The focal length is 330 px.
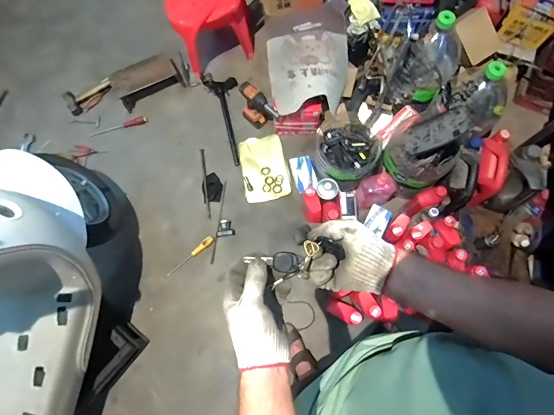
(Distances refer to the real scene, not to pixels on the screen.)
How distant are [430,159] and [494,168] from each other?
12.95 inches

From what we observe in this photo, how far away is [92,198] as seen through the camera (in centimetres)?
137.5

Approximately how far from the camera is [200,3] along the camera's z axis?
156.5 centimetres

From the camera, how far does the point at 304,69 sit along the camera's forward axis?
1.34 metres

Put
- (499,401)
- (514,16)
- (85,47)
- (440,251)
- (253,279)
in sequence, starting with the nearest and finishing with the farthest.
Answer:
(499,401), (253,279), (440,251), (514,16), (85,47)

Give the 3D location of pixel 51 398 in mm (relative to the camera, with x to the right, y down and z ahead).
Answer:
(-658, 560, 1024)

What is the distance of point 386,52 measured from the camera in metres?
1.35

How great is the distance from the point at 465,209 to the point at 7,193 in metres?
1.57

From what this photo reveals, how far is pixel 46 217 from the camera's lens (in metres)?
0.93

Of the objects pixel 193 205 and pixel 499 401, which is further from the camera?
pixel 193 205

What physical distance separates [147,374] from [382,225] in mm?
1083

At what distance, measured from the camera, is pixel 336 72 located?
1379 mm

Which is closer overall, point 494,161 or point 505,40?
point 494,161

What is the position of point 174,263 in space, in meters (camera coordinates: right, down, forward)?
(-0.446, 0.243, 1.489)

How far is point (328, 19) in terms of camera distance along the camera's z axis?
4.786ft

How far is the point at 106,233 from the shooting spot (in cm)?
124.3

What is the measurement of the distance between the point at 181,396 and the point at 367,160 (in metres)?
1.19

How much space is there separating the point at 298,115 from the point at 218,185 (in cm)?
49.2

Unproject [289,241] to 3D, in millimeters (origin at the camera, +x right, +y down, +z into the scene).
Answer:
(54, 146, 1455)

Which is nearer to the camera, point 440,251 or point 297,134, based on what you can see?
point 440,251

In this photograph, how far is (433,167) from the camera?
1.20m

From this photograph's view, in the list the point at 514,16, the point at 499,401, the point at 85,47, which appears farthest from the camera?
the point at 85,47

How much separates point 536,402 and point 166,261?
4.675ft
